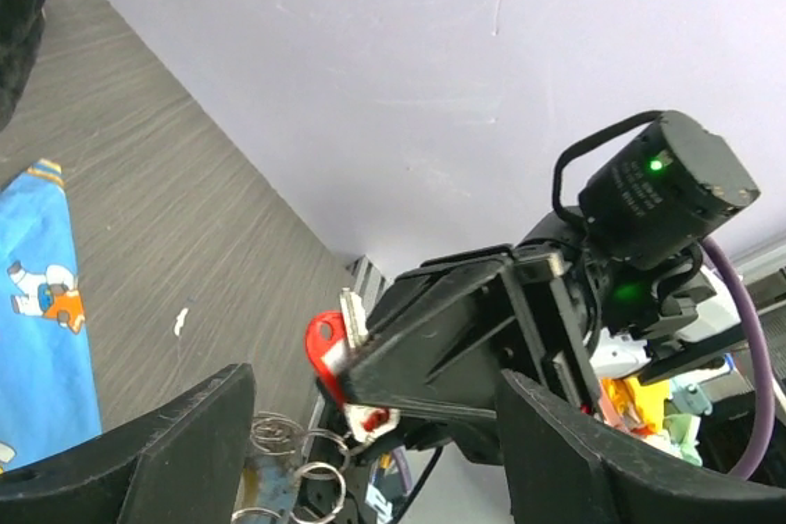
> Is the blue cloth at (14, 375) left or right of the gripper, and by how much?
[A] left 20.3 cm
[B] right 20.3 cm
[A] left 20.3 cm
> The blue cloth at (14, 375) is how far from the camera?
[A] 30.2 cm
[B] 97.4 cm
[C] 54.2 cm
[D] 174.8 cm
[A] 30.2 cm
